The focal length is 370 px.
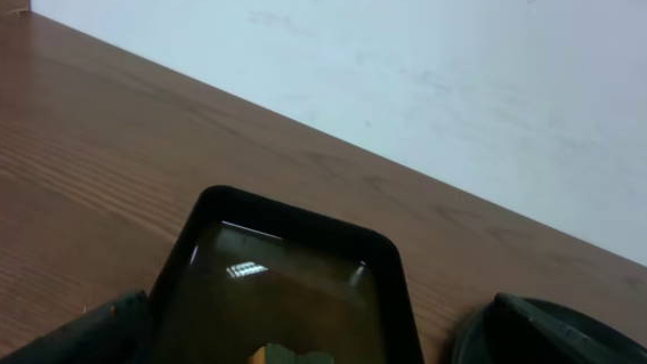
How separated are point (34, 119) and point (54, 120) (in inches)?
0.64

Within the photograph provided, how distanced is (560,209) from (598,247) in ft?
0.30

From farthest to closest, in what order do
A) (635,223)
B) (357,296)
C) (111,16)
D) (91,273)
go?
1. (635,223)
2. (111,16)
3. (357,296)
4. (91,273)

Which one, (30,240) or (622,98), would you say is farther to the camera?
(622,98)

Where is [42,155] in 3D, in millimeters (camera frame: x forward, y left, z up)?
(334, 258, 24)

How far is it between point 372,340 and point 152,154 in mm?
290

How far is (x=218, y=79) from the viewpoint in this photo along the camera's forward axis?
58.0 cm

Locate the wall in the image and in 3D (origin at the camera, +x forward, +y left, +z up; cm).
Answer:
(466, 65), at (52.8, -20.3, 16.6)

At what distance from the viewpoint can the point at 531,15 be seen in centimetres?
48.9

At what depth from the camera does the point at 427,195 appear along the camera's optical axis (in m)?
0.56

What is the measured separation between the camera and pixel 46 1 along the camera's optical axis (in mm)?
552

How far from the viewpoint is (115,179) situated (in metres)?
0.34

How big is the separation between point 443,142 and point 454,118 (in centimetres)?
4.2

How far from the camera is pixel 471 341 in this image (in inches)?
12.89

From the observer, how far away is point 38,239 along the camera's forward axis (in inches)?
10.46

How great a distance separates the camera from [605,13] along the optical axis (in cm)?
48.0

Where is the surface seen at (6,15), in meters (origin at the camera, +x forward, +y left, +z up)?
(0.533, 0.467, 0.245)

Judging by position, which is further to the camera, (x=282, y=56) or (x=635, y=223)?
(x=635, y=223)
